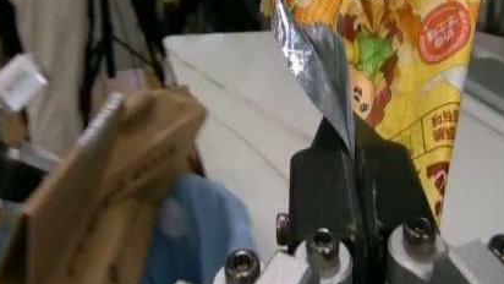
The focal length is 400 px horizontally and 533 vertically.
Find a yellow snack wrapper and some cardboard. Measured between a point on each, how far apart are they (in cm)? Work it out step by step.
Yellow snack wrapper: pixel (407, 37), depth ≈ 12.9 cm
Cardboard: pixel (74, 257), depth ≈ 27.0 cm
Gap across the image ≈ 21.1 cm
Depth gap = 27.0 − 12.9 = 14.1 cm
Straight-line distance = √(gap across the image² + depth gap²) = √(21.1² + 14.1²) = 25.4 cm
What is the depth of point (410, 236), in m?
0.087
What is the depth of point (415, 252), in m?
0.086
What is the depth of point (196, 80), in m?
0.724
